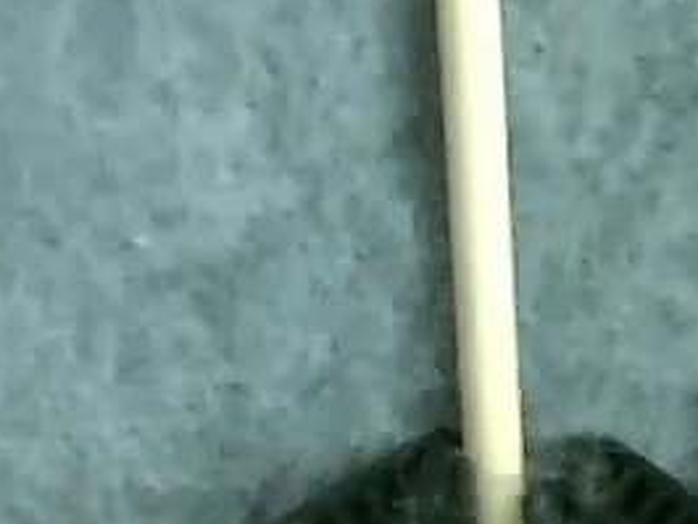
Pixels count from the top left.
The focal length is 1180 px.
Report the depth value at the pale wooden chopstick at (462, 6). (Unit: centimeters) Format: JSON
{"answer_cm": 10.6}
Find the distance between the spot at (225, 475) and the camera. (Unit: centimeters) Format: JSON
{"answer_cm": 11.8}
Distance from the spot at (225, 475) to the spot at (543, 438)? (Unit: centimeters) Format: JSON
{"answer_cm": 3.1}
